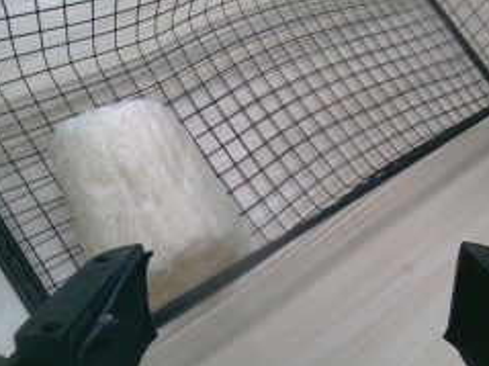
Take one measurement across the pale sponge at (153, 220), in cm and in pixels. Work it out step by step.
True span ≈ 8.0 cm
Edges: (88, 111), (192, 285)
Span in pixels = √((192 − 88)² + (285 − 111)²) = 203 px
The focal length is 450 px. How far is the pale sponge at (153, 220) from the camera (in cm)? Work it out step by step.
Distance from the camera = focal length × true span ÷ span in pixels = 450 × 8.0 ÷ 203 = 17.7 cm
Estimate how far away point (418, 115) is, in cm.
31.4
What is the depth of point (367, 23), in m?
0.33
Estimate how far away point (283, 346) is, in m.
0.23
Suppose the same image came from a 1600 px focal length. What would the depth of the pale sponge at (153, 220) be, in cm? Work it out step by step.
Distance from the camera = focal length × true span ÷ span in pixels = 1600 × 8.0 ÷ 203 = 63.1 cm
